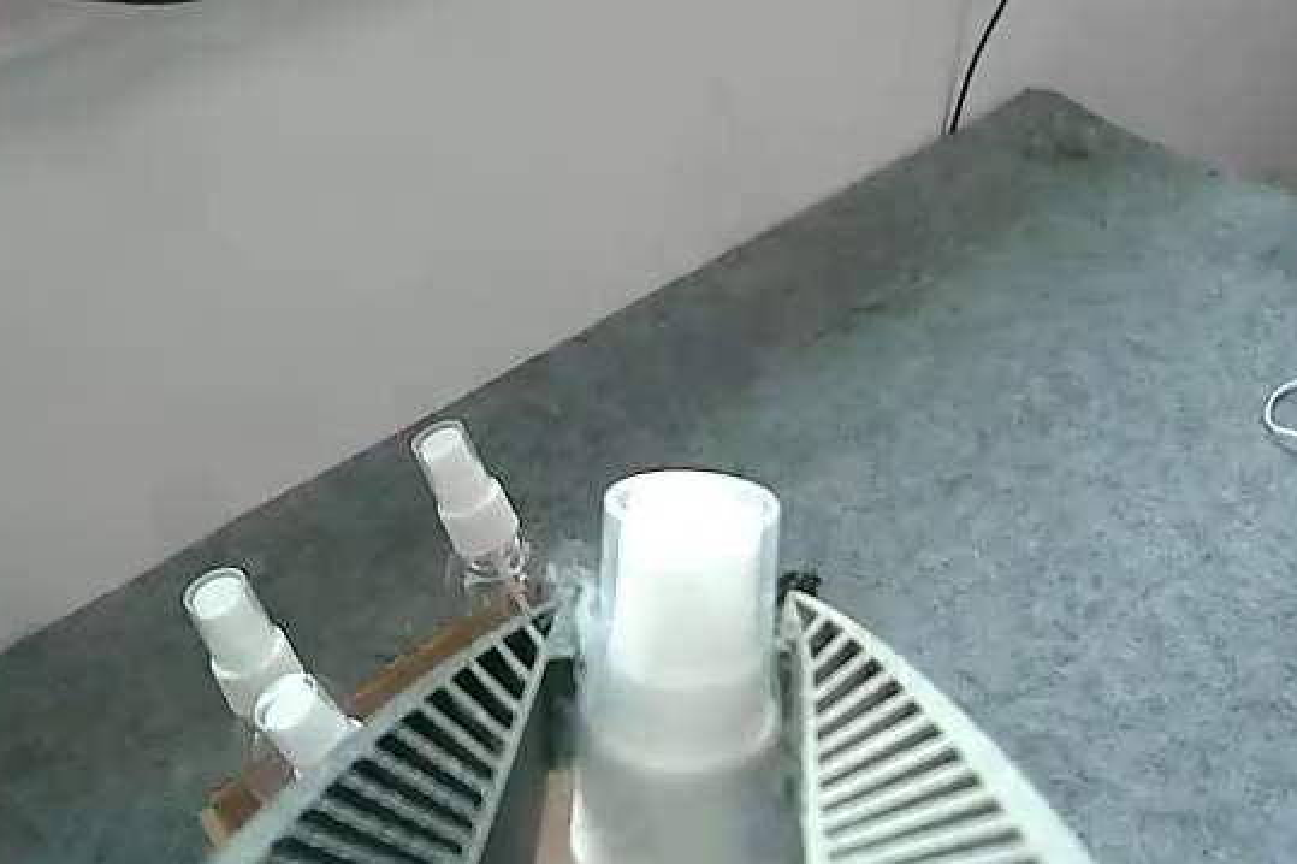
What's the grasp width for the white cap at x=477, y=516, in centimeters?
1.9 cm
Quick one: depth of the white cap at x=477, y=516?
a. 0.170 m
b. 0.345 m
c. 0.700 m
b
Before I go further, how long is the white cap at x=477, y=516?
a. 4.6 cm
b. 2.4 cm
a
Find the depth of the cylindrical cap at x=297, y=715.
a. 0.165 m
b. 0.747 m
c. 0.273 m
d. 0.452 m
c
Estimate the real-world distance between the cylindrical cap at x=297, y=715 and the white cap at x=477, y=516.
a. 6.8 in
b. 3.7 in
b
